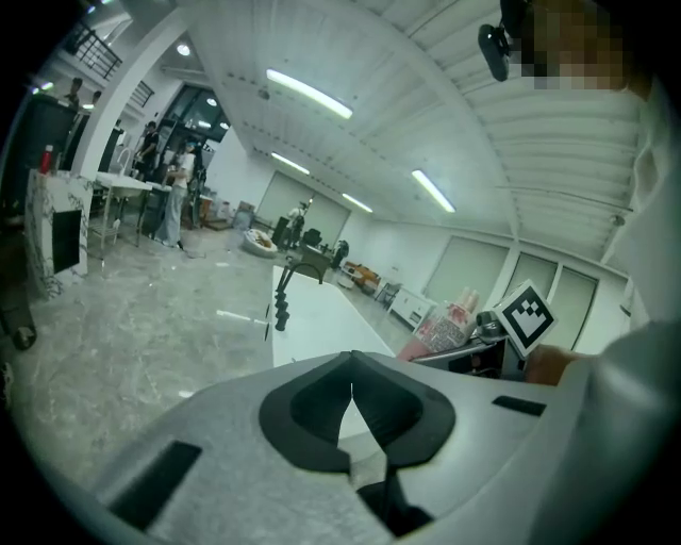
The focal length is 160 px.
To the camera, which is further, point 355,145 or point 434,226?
point 434,226

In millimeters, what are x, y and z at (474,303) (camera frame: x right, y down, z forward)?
(189, 45, 197)

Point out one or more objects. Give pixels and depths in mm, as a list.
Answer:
- bathtub [310, 320]: 912 mm

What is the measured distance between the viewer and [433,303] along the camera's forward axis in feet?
10.635

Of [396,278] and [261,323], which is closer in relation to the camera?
[261,323]

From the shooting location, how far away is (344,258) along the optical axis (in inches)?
249.58

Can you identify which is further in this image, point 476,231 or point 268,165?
point 268,165

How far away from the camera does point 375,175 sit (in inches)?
139.21

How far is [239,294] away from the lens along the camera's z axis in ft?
5.690

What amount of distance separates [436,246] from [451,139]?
2.992m

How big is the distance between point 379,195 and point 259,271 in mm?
3955

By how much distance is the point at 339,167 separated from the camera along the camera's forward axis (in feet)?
12.957

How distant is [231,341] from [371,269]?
530.0 cm

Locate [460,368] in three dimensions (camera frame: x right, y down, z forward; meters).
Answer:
(0.137, 0.114, 0.150)

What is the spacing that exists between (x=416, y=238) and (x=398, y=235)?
800 millimetres

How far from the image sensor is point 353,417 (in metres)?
0.423

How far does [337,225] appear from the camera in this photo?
6.179m

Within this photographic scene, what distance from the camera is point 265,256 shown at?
3.502m
